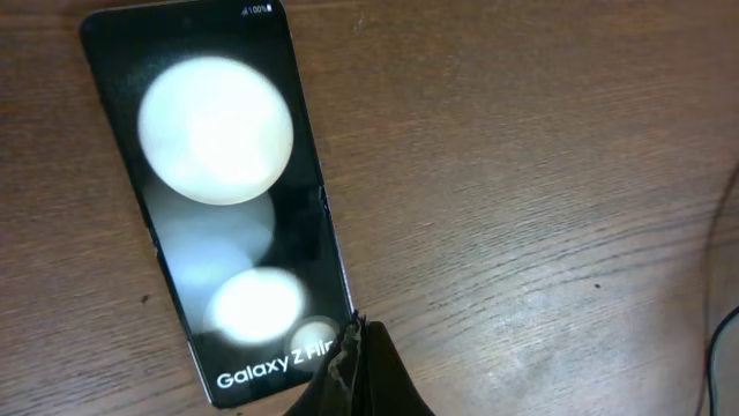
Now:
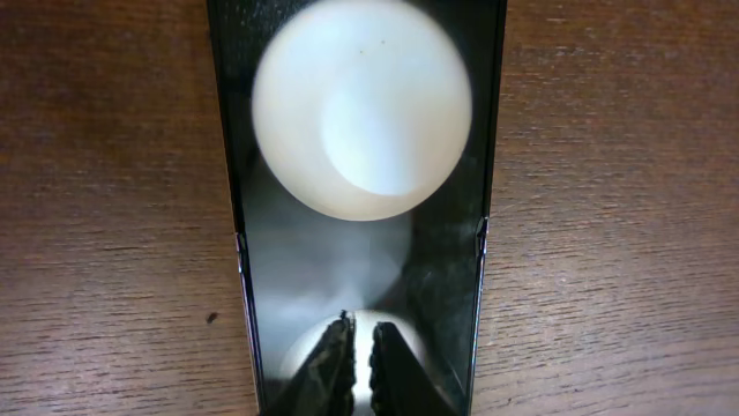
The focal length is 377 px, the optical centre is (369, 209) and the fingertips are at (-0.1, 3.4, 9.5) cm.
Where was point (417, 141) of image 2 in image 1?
[260, 144]
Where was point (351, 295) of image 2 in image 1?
[242, 258]
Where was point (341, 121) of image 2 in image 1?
[204, 140]
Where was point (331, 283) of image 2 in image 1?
[226, 252]
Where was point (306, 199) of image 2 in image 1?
[193, 195]
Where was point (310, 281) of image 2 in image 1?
[209, 254]
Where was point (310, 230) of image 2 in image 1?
[201, 217]
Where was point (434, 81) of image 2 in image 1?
[260, 103]
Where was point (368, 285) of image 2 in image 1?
[252, 249]
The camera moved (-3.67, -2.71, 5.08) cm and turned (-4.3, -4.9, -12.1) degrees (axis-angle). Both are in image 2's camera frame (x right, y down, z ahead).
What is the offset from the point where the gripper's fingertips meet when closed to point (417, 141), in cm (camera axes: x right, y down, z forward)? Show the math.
Match in image 1: (260, 144)
Lens distortion: small
Corrected for the turn = (260, 144) rotated by (4.3, 4.9, 12.1) degrees = (311, 98)
Disparity in x = 311 - 417 = -106 px
Pixels from centre = 311 - 369 = -58 px
Depth = (focal length * move right - pixels from centre * move ahead) / disparity = (377 * (-3.67) - (-58) * 5.08) / (-106) = (-1383.59 - (-294.64)) / (-106) = -1088.95 / (-106) = 10.3 cm
Right of the camera = (x - centre x) * depth / focal length = (417 - 369) * 10.3 / 377 = 1.3 cm
Down from the camera = (y - centre y) * depth / focal length = (141 - 209) * 10.3 / 377 = -1.9 cm
From the fingertips = (right, down, depth) - fingertips = (1.3, -1.9, 10.3) - (-0.1, 3.4, 9.5) = (1.4, -5.3, 0.8) cm
Between the fingers? no
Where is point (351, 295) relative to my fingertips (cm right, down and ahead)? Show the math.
Match in image 1: (242, 258)
Lens distortion: small
Corrected for the turn = (242, 258) rotated by (4.3, 4.9, 12.1) degrees = (273, 205)
Disparity in y = 205 - 295 = -90 px
Pixels from centre = 205 - 209 = -4 px
Depth = (focal length * move down - pixels from centre * move ahead) / disparity = (377 * (-2.71) - (-4) * 5.08) / (-90) = (-1021.67 - (-20.32)) / (-90) = -1001.35 / (-90) = 11.1 cm
Right of the camera = (x - centre x) * depth / focal length = (351 - 369) * 11.1 / 377 = -0.5 cm
Down from the camera = (y - centre y) * depth / focal length = (295 - 209) * 11.1 / 377 = 2.5 cm
From the fingertips = (right, down, depth) - fingertips = (-0.5, 2.5, 11.1) - (-0.1, 3.4, 9.5) = (-0.4, -0.9, 1.6) cm
Between the fingers? no
